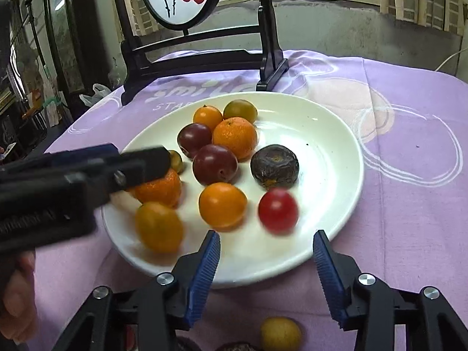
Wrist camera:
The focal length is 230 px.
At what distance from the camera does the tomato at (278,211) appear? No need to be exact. Roughly 16 cm.
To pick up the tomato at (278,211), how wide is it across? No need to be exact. Roughly 3 cm.
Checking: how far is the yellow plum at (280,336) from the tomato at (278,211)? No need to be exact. Roughly 8 cm.
